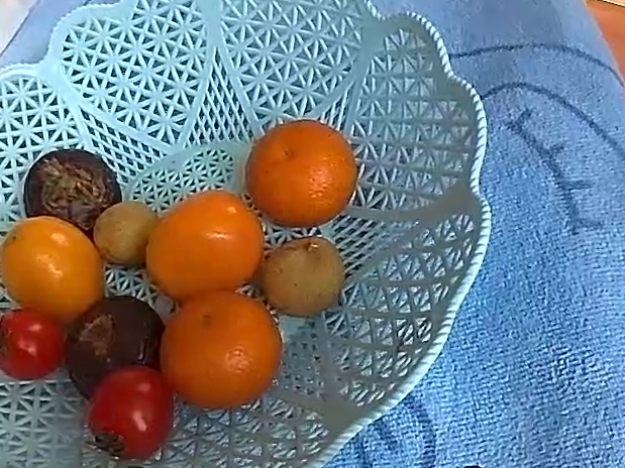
Tell me how wide the tomato seen at x=128, y=418 is.
Options: 53 mm | 26 mm
Answer:
26 mm
Which is closer to the camera if you compare the tomato seen at x=128, y=418 and the light-blue lattice fruit basket?
Options: the light-blue lattice fruit basket | the tomato
Answer:
the tomato
